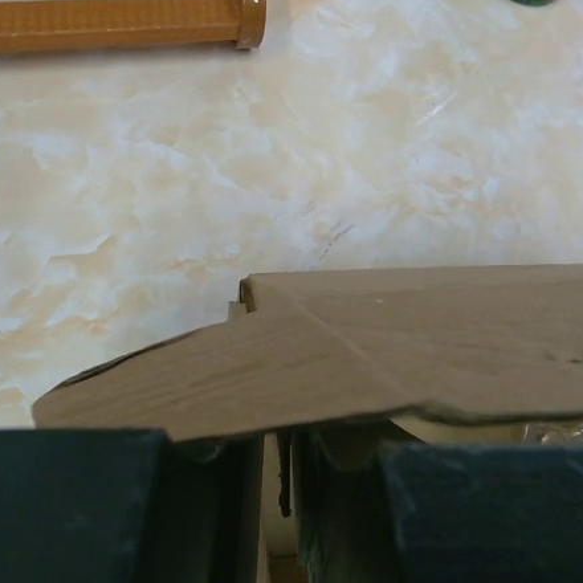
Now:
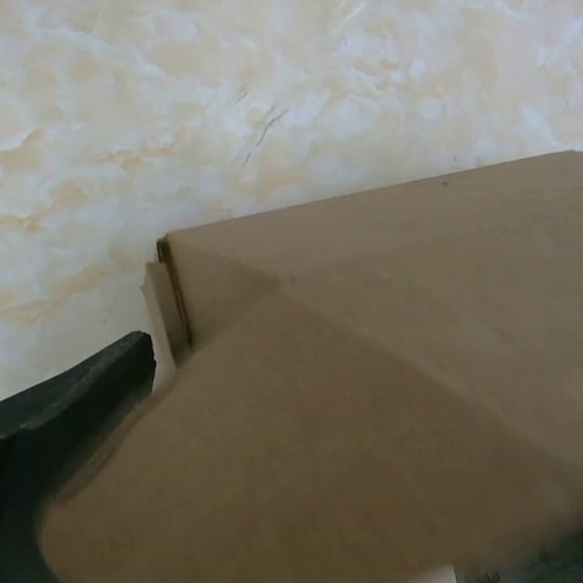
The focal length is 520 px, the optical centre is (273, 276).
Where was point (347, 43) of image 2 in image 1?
[419, 159]
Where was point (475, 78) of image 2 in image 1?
[552, 198]
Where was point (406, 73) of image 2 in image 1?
[478, 191]
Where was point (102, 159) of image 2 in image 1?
[169, 267]
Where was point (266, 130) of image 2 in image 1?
[331, 245]
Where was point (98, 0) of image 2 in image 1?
[182, 115]
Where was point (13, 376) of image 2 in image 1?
hidden
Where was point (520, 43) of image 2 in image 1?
out of view
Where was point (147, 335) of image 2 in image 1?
on the gripper
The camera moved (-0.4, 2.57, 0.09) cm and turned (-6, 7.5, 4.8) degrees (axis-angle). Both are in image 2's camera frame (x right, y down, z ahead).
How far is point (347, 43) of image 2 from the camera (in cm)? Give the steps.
Same point in image 1: (419, 159)
Lens distortion: small
Corrected for the turn = (419, 159) rotated by (6, -7.5, -4.8) degrees = (339, 95)
Parallax in y = 95 − 43 = 52 px
Pixels from centre = 95 − 276 = -181 px
Depth = (focal length × move down − pixels from centre × move ahead) / parallax = (520 × 2.57 − (-181) × 0.09) / 52 = (1336.4 − (-16.29)) / 52 = 1352.69 / 52 = 26.0 cm
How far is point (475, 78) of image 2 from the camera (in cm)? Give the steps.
Same point in image 1: (552, 198)
Lens distortion: small
Corrected for the turn = (552, 198) rotated by (6, -7.5, -4.8) degrees = (466, 128)
Parallax in y = 128 − 78 = 50 px
Pixels from centre = 128 − 276 = -148 px
Depth = (focal length × move down − pixels from centre × move ahead) / parallax = (520 × 2.57 − (-148) × 0.09) / 50 = (1336.4 − (-13.32)) / 50 = 1349.72 / 50 = 27.0 cm
